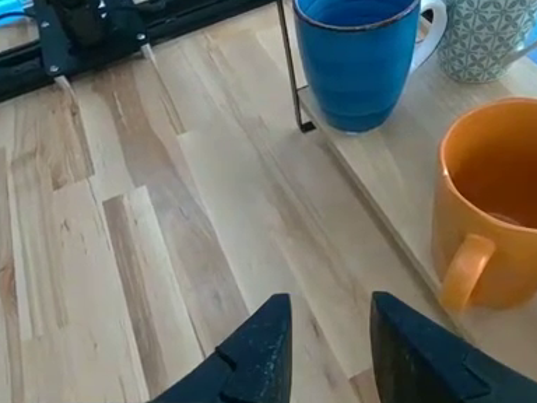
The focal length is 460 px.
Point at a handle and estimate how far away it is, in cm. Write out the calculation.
Position in the image: (474, 252)
Edge pixels: (446, 310), (482, 237)
Size in pixels = √((482 - 446)² + (310 - 237)²) = 81 px
True size ≈ 3.9 cm
Depth = focal length × true size / size in pixels = 460 × 3.9 / 81 = 22.1 cm
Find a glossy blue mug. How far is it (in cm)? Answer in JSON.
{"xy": [362, 70], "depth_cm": 31.0}
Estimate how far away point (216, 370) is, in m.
0.067
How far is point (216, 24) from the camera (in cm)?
57.5
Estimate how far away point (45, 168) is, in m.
0.466
